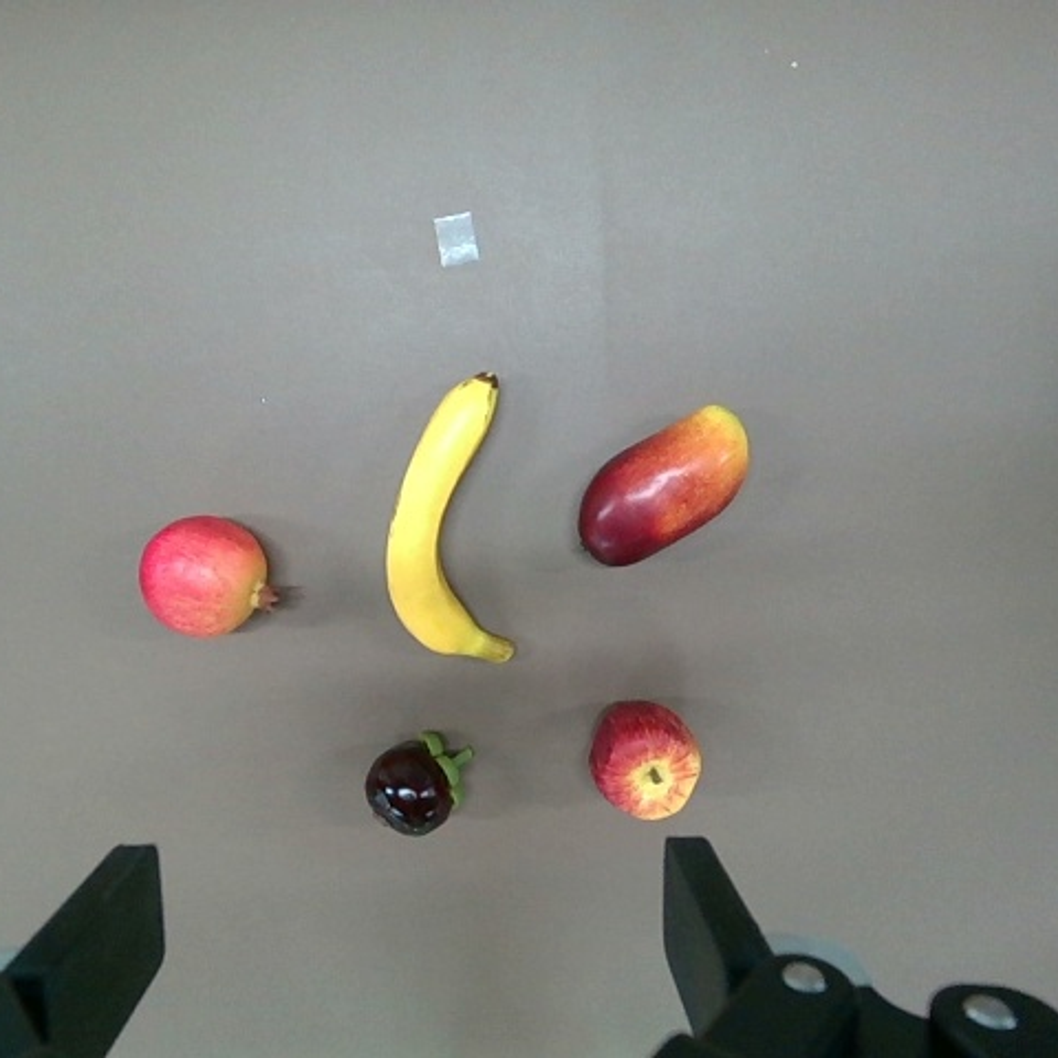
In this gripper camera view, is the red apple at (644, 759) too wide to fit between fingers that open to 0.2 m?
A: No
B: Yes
A
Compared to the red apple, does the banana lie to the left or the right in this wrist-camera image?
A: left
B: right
A
